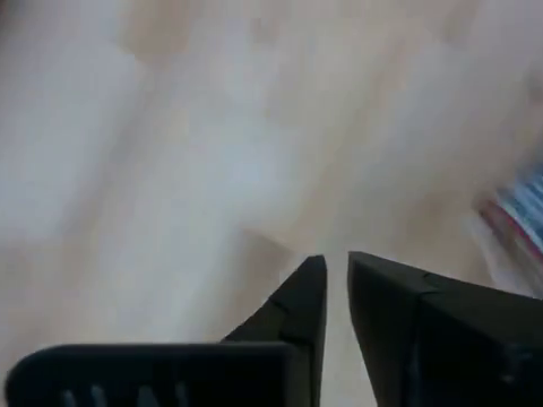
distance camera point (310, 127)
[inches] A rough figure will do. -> Approximately 9in.
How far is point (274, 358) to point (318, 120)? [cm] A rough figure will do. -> That's roughly 20cm.
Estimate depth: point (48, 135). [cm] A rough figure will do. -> About 24cm.
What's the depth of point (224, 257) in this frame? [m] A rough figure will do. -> 0.23m, roughly.
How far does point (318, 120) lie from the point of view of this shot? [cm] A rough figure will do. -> Somewhere near 22cm.
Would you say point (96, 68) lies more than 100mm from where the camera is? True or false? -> true
